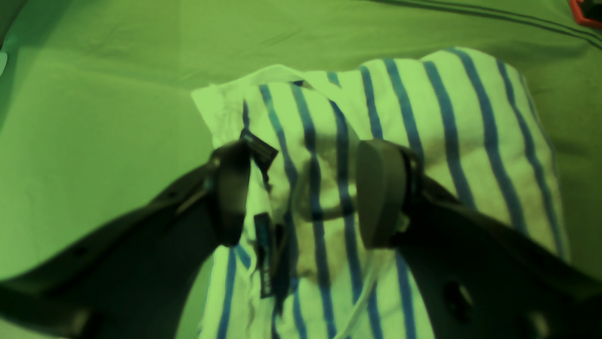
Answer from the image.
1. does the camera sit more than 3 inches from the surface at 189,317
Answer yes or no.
Yes
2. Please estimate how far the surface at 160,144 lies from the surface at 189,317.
5.7 inches
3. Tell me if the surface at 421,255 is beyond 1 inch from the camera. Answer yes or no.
Yes
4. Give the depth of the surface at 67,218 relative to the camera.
9.0 inches
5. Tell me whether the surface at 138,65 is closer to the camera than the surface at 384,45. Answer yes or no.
No
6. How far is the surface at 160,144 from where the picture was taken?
9.0 inches
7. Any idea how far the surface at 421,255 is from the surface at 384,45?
7.5 inches
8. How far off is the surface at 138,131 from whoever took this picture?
9.3 inches
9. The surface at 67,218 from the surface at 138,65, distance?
6.3 inches
